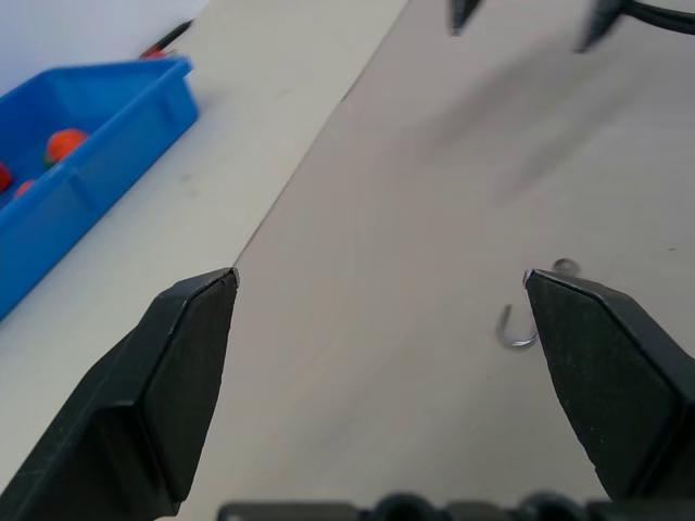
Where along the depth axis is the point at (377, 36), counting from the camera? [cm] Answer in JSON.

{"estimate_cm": 51.7}

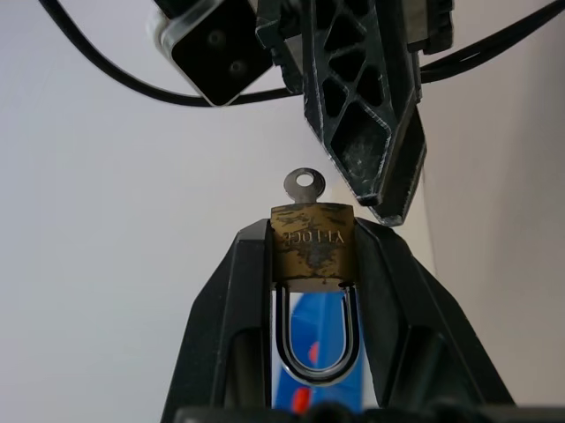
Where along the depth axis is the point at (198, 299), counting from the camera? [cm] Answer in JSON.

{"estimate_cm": 6.8}

